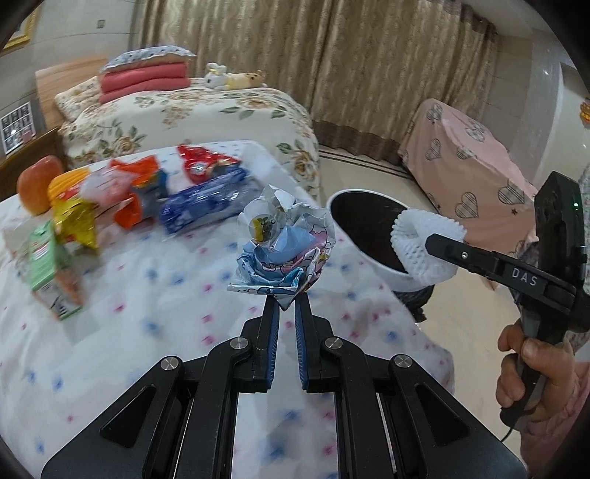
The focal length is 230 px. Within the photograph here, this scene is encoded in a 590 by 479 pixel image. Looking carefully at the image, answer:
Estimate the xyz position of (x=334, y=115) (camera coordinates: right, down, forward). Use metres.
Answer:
(0.452, -1.137, 1.785)

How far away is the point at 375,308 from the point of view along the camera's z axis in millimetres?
183

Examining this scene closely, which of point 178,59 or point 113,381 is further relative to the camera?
point 178,59

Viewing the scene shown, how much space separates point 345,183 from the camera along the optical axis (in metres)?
1.468

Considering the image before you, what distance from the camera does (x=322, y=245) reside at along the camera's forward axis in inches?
5.11

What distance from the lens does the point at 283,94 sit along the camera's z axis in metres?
1.121

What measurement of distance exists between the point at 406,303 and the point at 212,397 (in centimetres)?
28.1

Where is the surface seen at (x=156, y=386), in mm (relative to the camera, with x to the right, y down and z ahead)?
(-38, 43, 50)

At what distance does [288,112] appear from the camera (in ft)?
2.798

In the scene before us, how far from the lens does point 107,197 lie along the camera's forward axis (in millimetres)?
174

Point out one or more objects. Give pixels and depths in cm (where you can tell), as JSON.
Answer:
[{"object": "foam net", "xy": [420, 243]}, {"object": "dotted white bedspread", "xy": [166, 331], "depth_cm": 14.0}, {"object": "floral bed", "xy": [192, 110], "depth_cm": 80.0}, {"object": "crumpled cartoon-print wrapper", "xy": [284, 241], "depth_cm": 12.3}, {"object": "bin", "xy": [372, 258]}, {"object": "green carton", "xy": [48, 265]}]

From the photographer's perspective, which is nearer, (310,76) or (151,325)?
(151,325)

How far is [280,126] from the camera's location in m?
0.838

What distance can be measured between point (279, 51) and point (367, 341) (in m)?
2.100

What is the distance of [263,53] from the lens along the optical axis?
4.667 ft

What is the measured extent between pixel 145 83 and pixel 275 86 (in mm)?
1139

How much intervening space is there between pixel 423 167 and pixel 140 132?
1.985 metres

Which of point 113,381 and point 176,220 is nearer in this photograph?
point 113,381
